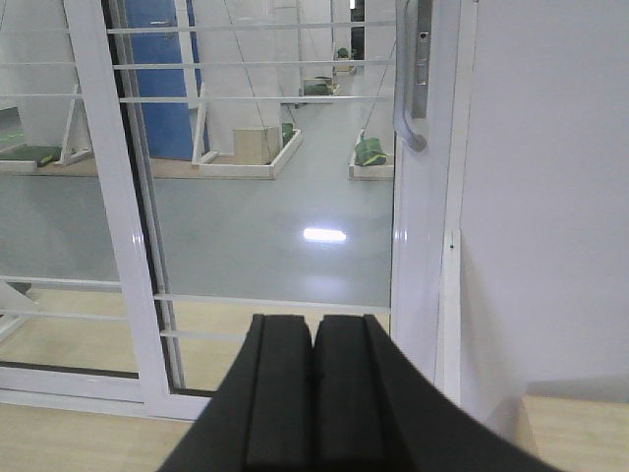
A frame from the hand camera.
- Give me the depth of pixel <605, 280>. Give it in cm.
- 97.9 centimeters.
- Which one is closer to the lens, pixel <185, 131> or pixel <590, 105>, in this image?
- Pixel <590, 105>.
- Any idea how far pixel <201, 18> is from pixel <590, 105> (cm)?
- 72.1 centimeters.
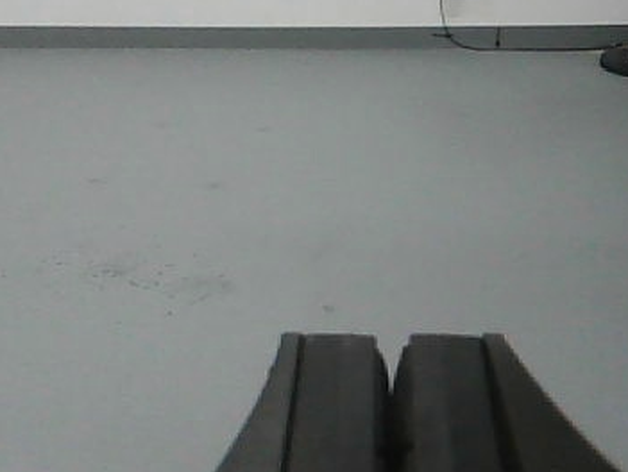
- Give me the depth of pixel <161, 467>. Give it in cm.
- 148.2 centimeters.
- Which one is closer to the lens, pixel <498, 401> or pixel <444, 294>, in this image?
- Pixel <498, 401>.
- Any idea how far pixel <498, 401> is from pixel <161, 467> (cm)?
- 143.6 centimeters.
